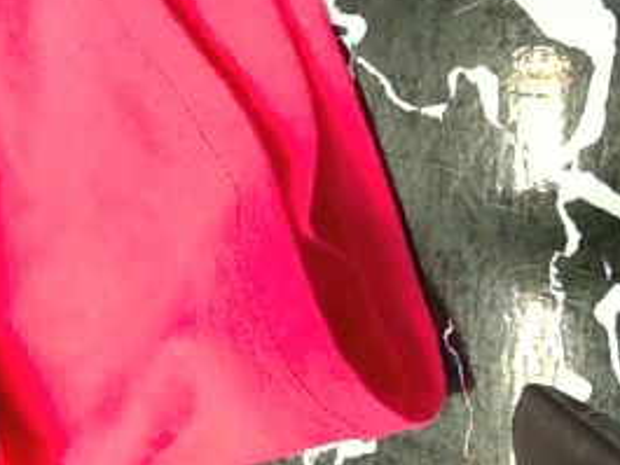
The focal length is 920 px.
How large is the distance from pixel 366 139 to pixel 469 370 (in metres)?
0.051

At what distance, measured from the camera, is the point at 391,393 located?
18.6 centimetres

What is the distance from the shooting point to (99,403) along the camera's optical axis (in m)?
0.247

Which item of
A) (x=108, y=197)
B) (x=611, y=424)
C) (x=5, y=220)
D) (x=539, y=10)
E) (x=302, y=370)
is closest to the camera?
(x=611, y=424)

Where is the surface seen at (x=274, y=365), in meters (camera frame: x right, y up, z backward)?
(-0.007, -0.028, -0.190)

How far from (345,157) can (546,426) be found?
7.6cm

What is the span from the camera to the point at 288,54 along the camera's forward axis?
193mm

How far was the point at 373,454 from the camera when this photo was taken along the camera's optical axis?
20.5 centimetres

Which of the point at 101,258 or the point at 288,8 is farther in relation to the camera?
the point at 101,258

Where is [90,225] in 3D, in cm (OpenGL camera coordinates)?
(-5.8, 0.2, -23.8)

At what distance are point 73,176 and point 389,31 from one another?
0.317 feet

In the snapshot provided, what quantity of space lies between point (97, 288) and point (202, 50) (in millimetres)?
74

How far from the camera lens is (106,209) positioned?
0.764 ft

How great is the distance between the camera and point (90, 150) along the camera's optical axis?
0.230 m

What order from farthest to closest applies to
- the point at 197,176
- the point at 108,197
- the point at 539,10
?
the point at 108,197 → the point at 197,176 → the point at 539,10

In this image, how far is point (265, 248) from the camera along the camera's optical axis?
18.9 centimetres

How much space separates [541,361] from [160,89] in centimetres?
10.4

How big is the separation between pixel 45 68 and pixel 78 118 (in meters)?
0.016

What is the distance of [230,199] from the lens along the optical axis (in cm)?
20.1

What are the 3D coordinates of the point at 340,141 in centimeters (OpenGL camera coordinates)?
(0.6, 1.9, -19.2)

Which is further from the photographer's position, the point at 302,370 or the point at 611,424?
the point at 302,370

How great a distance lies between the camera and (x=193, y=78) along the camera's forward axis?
0.206m

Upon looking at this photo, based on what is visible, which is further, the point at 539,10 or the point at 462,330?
the point at 462,330
